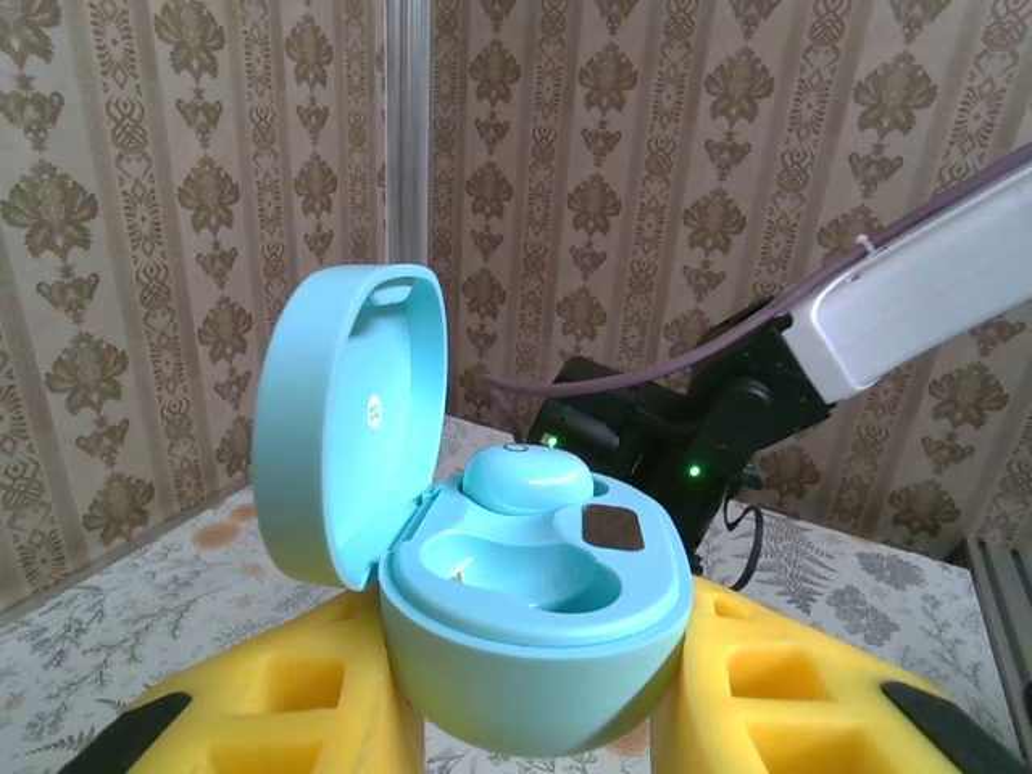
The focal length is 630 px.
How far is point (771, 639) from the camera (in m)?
0.07
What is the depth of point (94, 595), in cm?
51.2
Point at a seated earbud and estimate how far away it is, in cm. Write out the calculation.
Pixel: (520, 474)
Edge pixels: (461, 479), (592, 479)
Span in the image = 592 − 461 = 131 px
Actual span ≈ 2.1 cm
Depth = focal length × actual span / span in the image = 630 × 2.1 / 131 = 10.1 cm
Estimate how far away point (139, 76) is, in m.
0.51
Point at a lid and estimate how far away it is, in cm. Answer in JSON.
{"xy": [331, 420], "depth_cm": 6.8}
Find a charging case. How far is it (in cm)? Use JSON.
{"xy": [532, 647], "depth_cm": 6.8}
